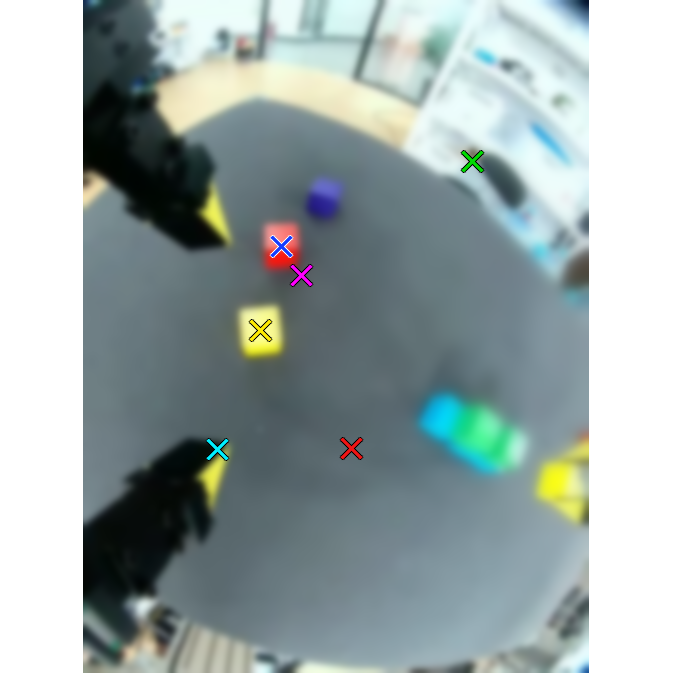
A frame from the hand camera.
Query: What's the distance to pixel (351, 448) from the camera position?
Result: 0.208 m
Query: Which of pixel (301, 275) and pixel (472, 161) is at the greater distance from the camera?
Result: pixel (472, 161)
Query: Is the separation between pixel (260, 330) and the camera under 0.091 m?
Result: no
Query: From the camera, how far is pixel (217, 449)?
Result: 0.089 m
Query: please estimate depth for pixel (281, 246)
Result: 0.216 m
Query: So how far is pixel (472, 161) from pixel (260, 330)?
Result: 1.470 m
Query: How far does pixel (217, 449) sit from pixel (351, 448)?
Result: 0.141 m
